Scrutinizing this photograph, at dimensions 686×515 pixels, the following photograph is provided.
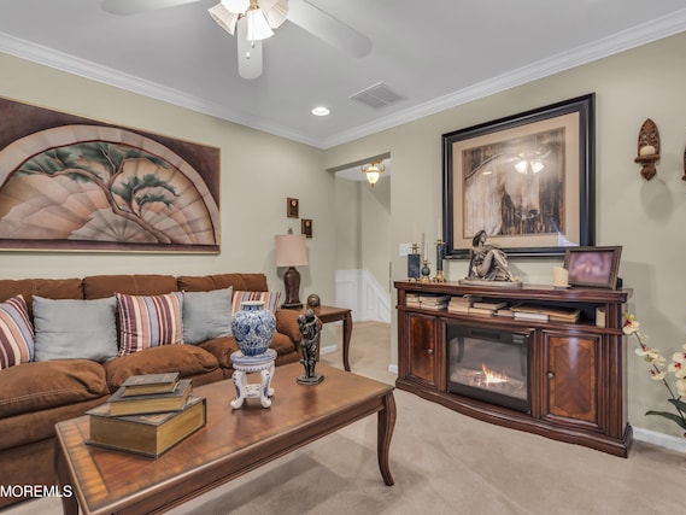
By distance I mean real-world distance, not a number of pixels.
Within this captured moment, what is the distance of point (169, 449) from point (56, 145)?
2.43 metres

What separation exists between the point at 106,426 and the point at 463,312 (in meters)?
2.26

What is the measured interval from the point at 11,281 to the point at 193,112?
1929mm

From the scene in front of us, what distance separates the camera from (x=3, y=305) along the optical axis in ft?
6.64

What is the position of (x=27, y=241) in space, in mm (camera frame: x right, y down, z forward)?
(-2149, -107, 2365)

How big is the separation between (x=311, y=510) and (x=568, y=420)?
164cm

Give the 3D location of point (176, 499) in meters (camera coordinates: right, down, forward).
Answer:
(-0.49, 0.71, 1.03)

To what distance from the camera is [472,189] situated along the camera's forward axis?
3.02 m

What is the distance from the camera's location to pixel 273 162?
3820mm

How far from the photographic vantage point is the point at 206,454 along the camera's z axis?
44.4 inches

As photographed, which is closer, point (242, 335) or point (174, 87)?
point (242, 335)

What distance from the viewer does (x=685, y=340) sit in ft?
6.99

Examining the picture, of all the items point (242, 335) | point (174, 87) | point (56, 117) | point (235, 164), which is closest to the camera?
point (242, 335)

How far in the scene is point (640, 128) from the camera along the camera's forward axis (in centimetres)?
225

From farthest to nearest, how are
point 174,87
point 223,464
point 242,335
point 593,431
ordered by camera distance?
point 174,87 → point 593,431 → point 242,335 → point 223,464

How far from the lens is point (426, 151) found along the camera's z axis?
3.35 m

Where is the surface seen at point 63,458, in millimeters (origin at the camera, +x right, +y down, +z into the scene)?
(-1016, 731, 1264)

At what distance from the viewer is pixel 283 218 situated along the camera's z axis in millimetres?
3920

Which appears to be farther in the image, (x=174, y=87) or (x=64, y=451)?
(x=174, y=87)

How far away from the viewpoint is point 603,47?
2.37m

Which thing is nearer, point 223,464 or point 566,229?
point 223,464

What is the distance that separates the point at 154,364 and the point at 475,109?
3100mm

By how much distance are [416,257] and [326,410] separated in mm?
2011
